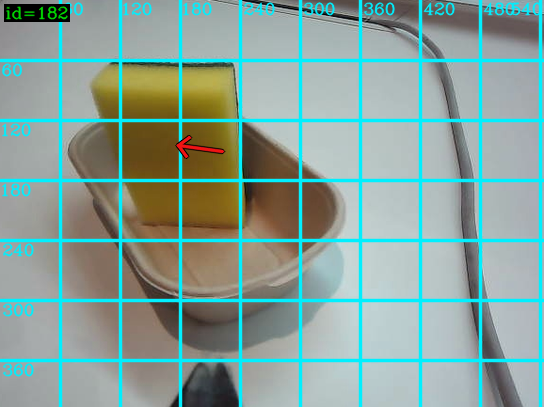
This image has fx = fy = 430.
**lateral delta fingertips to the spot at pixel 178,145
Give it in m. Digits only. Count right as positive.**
-0.032

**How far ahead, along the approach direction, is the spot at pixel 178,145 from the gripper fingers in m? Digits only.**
0.153

